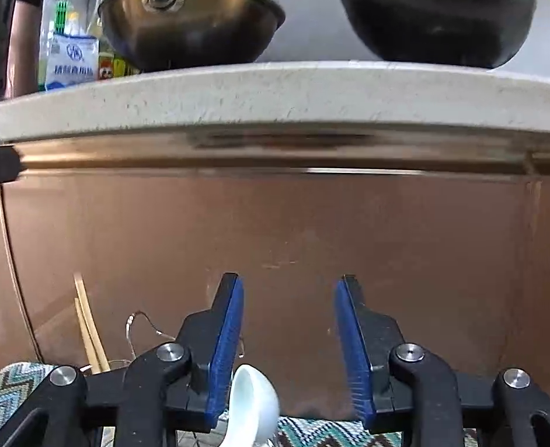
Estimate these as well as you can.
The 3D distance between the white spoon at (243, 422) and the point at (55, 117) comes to 325 millimeters.
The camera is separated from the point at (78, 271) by 356 millimeters.
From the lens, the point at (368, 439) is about 297 millimeters away.
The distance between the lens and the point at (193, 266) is 323 millimeters.
